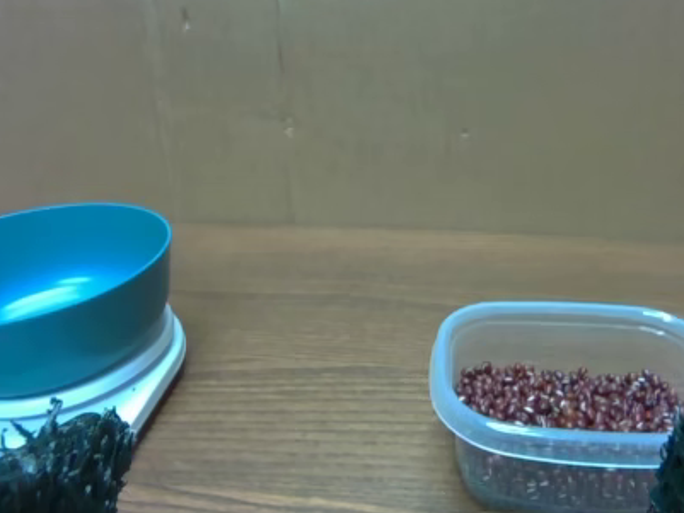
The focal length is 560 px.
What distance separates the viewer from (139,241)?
43.1 centimetres

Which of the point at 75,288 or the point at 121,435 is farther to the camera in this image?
the point at 75,288

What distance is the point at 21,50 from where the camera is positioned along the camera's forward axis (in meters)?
0.632

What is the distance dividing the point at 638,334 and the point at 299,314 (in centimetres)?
27.0

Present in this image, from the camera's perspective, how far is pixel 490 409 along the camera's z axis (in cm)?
30.4

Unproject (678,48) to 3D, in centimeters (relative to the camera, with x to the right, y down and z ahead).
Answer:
(32.2, -20.0, 49.3)

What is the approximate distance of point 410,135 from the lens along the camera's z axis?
1.924 ft

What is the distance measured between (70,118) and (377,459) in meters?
0.539

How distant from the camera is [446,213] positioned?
619 millimetres

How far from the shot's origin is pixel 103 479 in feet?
0.305

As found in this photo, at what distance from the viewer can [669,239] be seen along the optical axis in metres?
0.576

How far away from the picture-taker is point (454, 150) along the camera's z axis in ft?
1.918

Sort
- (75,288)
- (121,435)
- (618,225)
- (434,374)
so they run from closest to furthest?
1. (121,435)
2. (434,374)
3. (75,288)
4. (618,225)

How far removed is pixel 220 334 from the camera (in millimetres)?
462

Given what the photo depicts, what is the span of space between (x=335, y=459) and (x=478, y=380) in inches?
3.85

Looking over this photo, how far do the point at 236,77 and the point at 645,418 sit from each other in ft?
1.640

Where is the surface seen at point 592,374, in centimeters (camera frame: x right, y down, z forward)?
(16.0, 7.5, 34.0)

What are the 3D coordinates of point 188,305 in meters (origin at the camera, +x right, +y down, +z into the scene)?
(-0.133, 0.043, 0.506)

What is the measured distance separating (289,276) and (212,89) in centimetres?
22.8

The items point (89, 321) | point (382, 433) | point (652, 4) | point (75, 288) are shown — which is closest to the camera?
point (89, 321)

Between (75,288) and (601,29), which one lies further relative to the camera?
(601,29)

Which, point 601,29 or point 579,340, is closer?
point 579,340
